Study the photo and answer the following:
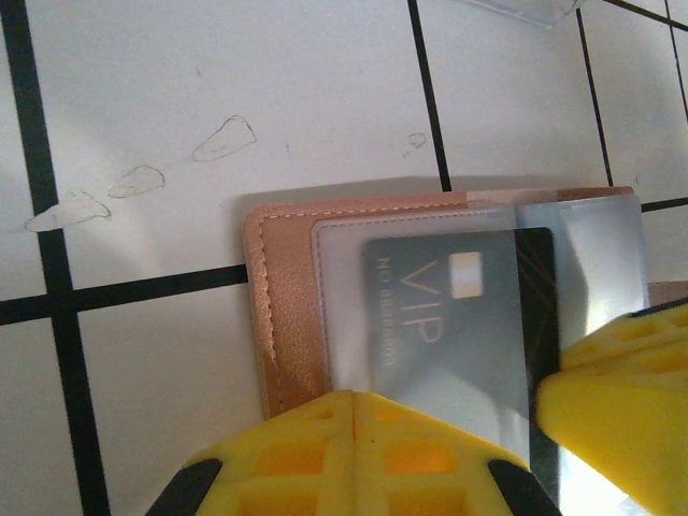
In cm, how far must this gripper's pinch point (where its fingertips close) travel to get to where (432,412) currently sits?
2.2

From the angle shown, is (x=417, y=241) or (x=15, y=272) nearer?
(x=15, y=272)

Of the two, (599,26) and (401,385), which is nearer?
(401,385)

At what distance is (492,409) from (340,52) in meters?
0.101

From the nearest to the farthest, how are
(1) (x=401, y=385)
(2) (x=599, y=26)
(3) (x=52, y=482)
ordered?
(3) (x=52, y=482)
(1) (x=401, y=385)
(2) (x=599, y=26)

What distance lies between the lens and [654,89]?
0.214 metres

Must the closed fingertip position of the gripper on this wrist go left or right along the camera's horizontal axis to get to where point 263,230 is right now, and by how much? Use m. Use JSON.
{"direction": "left", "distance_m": 0.018}

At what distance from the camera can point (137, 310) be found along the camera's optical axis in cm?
8.0

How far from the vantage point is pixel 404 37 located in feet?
0.409

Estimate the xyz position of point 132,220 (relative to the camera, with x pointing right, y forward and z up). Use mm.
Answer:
(-40, 81, 8)

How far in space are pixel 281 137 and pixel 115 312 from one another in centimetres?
5.2

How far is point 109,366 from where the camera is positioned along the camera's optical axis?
7.6cm

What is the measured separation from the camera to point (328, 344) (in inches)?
3.63

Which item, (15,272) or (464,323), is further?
(464,323)

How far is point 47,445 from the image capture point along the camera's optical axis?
70 mm

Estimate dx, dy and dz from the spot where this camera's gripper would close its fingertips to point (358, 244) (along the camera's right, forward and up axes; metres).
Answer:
(0.002, 0.002, 0.038)

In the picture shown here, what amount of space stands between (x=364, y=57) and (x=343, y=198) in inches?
1.63

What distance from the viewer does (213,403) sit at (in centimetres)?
8.5

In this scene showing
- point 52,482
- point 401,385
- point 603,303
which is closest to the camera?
point 52,482

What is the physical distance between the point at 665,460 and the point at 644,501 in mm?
12

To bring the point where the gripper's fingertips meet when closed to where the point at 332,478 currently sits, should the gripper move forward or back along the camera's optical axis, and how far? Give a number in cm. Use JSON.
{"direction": "back", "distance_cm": 3.4}

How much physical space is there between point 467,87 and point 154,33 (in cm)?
9.4

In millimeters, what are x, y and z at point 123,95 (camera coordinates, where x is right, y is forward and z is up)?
(-43, 82, 32)

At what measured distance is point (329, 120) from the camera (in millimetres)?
107

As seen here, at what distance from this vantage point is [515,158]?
0.146 m

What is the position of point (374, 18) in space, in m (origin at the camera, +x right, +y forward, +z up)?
(0.009, 0.119, 0.068)
